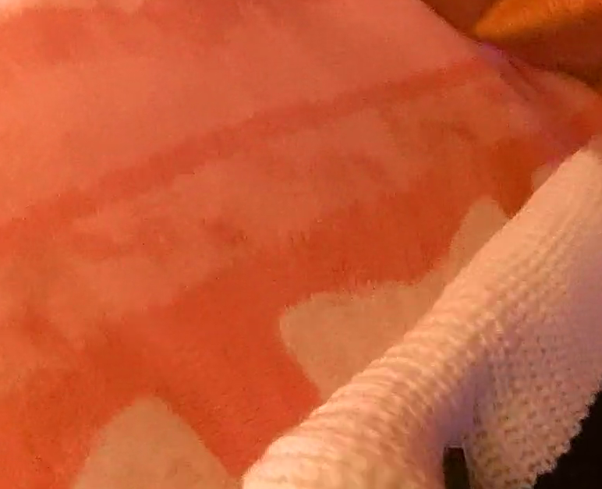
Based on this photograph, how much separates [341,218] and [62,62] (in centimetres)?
10.1

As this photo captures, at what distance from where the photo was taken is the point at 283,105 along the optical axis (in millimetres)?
152

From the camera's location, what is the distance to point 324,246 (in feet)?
0.45

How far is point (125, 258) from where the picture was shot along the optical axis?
11.1cm

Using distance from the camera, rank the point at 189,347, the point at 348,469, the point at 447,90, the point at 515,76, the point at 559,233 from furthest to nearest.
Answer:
the point at 515,76
the point at 447,90
the point at 559,233
the point at 189,347
the point at 348,469

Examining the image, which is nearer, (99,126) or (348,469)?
(348,469)

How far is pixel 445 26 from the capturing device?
0.21m

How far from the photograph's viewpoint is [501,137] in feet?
0.64

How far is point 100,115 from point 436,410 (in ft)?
0.38

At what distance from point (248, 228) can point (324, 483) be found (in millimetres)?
70

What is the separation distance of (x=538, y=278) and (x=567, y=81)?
0.18m

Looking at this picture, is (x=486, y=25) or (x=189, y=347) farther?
(x=486, y=25)

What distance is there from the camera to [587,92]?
23.7 cm

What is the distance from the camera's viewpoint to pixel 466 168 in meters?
0.17

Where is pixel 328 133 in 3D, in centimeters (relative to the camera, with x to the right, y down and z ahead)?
(0.8, -3.6, 15.4)

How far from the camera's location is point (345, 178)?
14.9 centimetres

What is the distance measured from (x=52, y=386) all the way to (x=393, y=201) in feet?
0.37

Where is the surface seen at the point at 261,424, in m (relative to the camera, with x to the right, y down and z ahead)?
(-0.010, 0.041, 0.106)

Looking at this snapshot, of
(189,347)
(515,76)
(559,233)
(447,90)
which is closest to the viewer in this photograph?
(189,347)

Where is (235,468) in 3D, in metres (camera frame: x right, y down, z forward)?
(-0.017, 0.048, 0.099)

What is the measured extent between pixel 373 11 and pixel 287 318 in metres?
0.14

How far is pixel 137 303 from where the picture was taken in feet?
0.35

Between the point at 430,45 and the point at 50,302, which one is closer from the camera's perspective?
the point at 50,302
